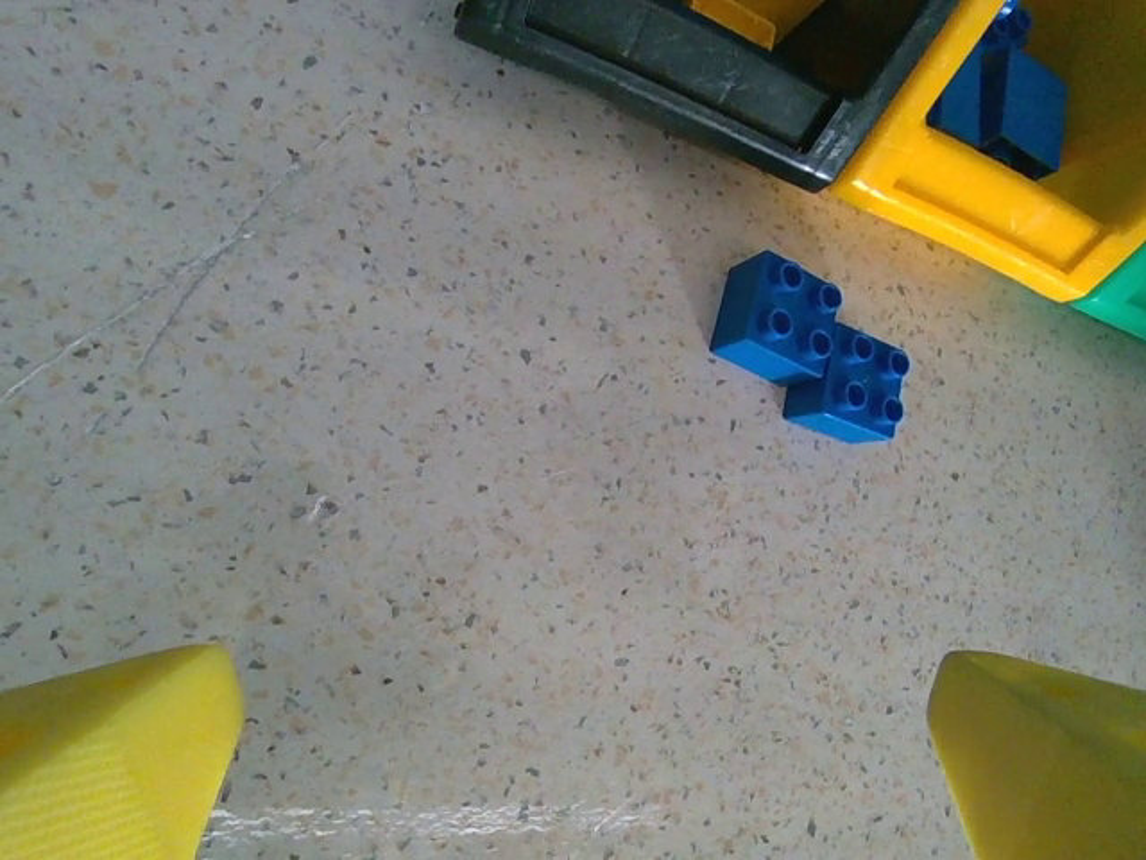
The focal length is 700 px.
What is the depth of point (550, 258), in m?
0.207
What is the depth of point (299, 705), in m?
0.167
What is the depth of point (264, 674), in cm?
16.5
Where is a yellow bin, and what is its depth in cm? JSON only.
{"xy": [1060, 232], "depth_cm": 23.8}
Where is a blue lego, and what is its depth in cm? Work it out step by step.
Location: (778, 309)
Opposite edges: (721, 300), (832, 337)
Size in pixels = √((832 − 721)² + (337 − 300)²) = 117 px
Real size ≈ 3.6 cm
Depth = focal length × real size ÷ size in pixels = 700 × 3.6 ÷ 117 = 21.5 cm
